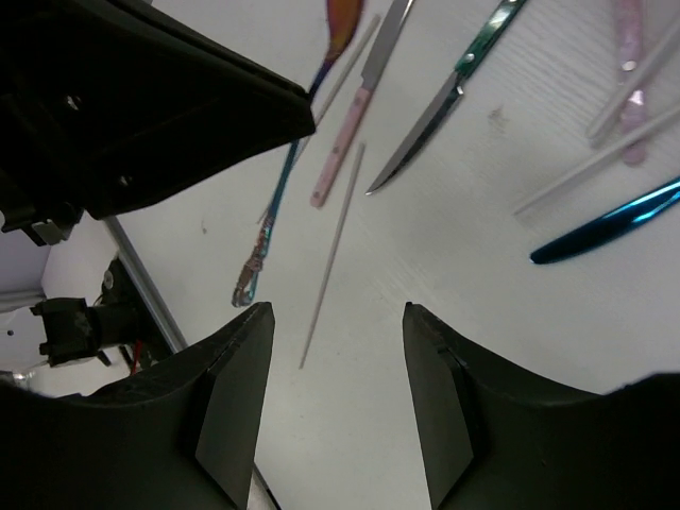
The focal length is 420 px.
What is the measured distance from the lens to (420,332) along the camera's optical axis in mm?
117

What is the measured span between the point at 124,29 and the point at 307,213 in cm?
29.8

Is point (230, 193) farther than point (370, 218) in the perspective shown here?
Yes

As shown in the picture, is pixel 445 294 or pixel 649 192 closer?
pixel 649 192

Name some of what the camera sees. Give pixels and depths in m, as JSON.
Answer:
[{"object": "pink-handled knife", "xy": [355, 107], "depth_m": 0.369}]

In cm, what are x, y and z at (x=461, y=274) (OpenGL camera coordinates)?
(9.7, -1.7, -32.5)

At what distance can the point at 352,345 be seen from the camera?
1.284 ft

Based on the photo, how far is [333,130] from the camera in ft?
1.28

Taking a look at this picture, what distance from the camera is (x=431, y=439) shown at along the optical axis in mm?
104

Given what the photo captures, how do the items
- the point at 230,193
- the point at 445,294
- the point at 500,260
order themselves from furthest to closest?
the point at 230,193 > the point at 445,294 > the point at 500,260

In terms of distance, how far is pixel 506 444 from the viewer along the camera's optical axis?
0.06m

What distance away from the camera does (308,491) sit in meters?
0.43

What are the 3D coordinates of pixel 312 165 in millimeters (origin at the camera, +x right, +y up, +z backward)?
(-23, 85, -406)

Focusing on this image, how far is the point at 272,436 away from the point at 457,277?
0.924ft

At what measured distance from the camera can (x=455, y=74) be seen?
12.50 inches

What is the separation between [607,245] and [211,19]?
18.49 inches

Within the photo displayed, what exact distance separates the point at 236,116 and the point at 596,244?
0.24 meters

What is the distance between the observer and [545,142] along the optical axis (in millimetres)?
284
